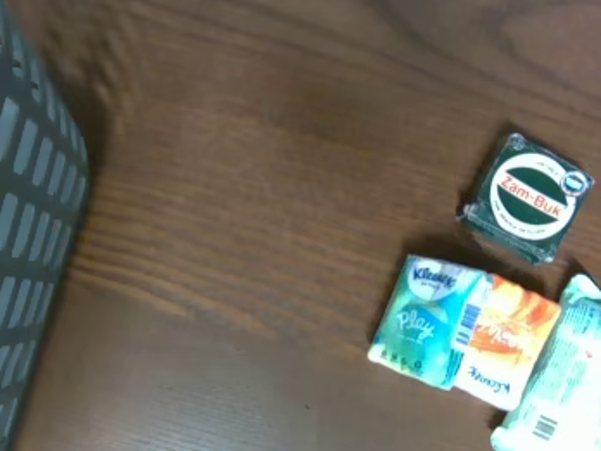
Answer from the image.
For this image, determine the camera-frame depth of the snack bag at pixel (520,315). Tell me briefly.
13.8 inches.
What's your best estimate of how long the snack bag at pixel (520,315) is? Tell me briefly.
Roughly 2.9 inches at its longest.
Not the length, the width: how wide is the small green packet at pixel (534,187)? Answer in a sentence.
That'd be about 2.5 inches.
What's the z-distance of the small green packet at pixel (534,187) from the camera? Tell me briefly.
Close to 14.1 inches.
